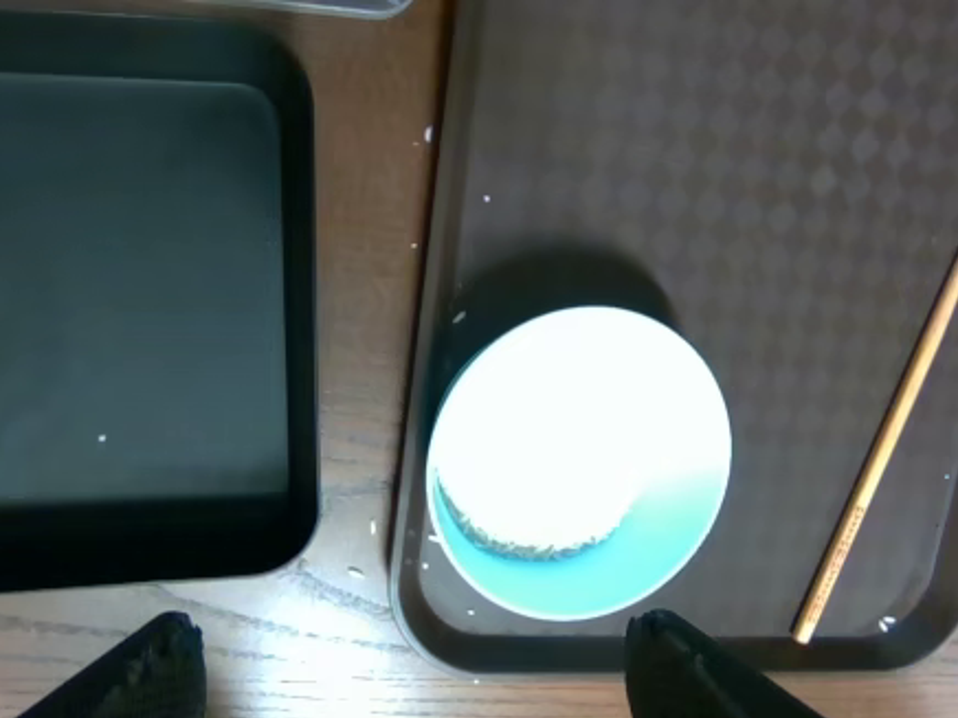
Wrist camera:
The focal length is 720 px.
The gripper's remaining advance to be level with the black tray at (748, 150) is 24.8 centimetres.
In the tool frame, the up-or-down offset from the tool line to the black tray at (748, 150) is 3.4 centimetres up.
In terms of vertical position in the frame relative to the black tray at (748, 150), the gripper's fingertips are further down.
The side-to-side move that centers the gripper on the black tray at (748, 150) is 14.5 centimetres right.
